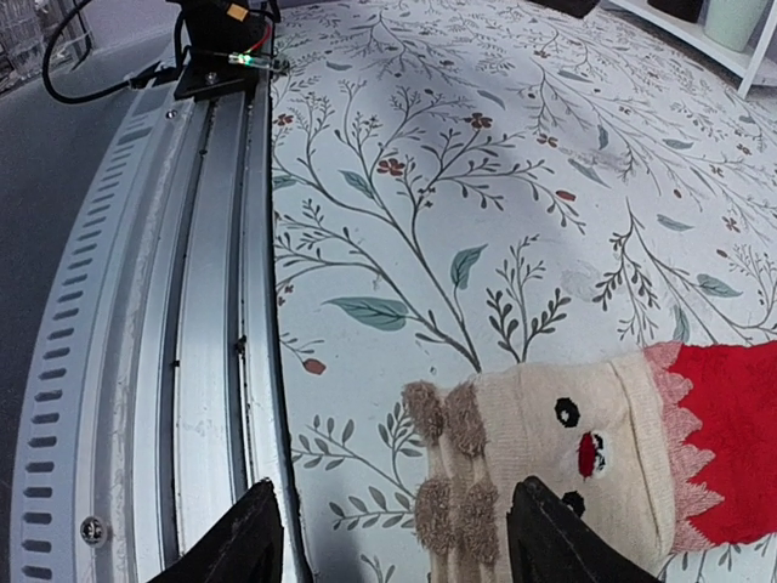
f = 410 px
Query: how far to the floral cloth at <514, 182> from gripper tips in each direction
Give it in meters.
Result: 0.066 m to the right, 0.049 m up, 0.152 m forward
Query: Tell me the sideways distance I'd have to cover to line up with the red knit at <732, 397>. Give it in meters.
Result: 0.133 m to the right
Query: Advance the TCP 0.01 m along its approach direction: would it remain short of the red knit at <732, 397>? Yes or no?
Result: Yes
